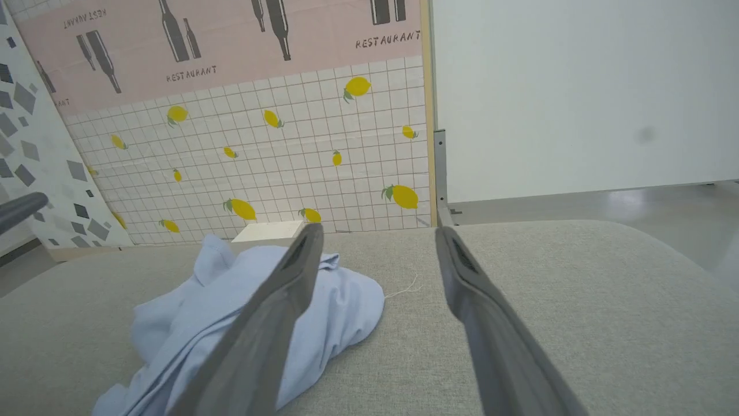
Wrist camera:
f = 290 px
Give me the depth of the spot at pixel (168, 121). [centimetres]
91.6 cm
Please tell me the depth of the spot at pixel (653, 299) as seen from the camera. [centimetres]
27.6 cm
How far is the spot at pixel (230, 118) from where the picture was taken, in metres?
0.892 m
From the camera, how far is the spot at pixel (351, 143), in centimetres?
88.7 cm
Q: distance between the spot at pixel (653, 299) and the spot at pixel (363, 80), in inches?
29.8 in
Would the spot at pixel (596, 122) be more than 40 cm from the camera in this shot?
yes
